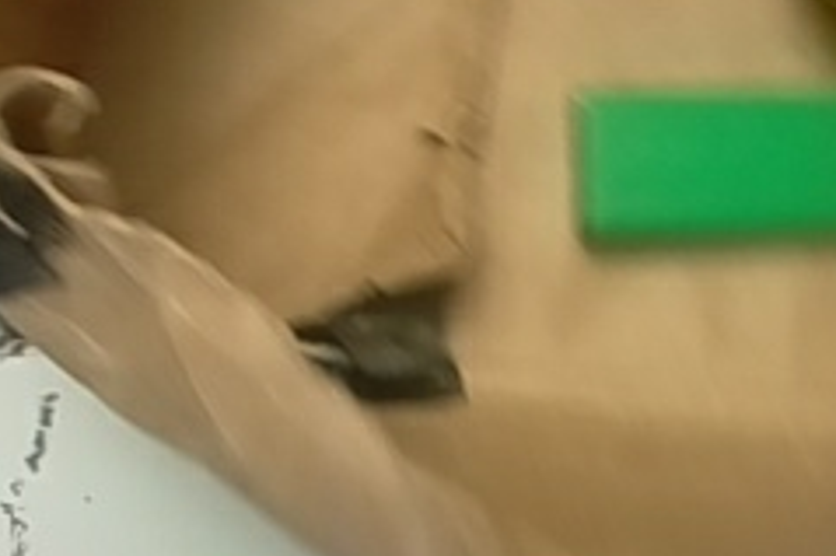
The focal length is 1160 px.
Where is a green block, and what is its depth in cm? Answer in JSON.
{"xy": [673, 162], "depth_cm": 23.5}
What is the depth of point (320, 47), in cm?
24.7
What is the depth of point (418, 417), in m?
0.24
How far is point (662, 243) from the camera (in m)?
0.25
